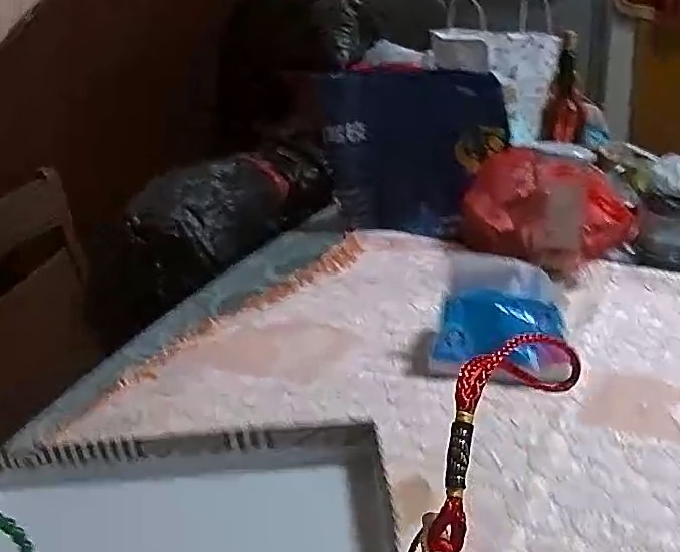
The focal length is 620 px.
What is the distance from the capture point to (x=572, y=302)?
0.673 meters

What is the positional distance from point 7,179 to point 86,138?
19.1cm

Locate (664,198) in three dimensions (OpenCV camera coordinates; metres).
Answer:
(0.439, -0.130, 0.780)

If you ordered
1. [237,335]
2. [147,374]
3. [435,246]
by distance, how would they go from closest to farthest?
[147,374]
[237,335]
[435,246]

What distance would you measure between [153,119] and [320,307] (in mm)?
771

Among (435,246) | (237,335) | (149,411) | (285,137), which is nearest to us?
(149,411)

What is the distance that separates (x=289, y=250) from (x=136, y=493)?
527 millimetres

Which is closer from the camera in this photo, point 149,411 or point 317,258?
point 149,411

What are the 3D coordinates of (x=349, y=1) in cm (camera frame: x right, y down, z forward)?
(0.4, -60.1, 125.1)

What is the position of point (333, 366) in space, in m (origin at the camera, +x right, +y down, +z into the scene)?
(-0.006, 0.083, 0.569)

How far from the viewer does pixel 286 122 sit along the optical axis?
141.4 cm

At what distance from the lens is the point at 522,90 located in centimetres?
104.4

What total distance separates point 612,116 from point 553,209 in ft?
6.584

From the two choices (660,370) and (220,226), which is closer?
(660,370)

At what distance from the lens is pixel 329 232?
965 millimetres

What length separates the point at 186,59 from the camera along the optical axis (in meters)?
1.331

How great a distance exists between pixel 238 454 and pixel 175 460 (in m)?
0.051

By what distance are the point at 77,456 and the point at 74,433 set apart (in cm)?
7.0

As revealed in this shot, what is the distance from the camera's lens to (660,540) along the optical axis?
33.3 cm

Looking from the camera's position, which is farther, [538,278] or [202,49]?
[202,49]

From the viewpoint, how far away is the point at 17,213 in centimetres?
87.1

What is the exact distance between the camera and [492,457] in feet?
1.406

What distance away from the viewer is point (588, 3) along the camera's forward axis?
1.694 metres
